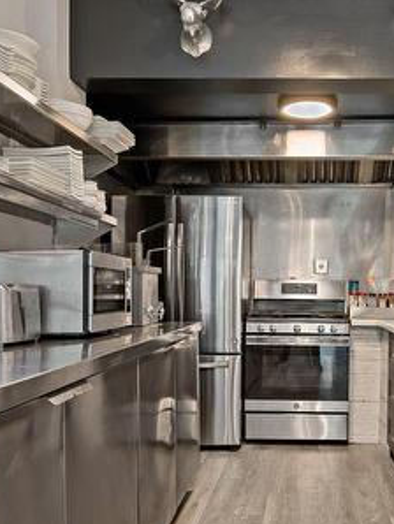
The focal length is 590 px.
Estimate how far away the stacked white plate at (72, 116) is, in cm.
236.3
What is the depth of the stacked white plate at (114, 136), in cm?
268.2
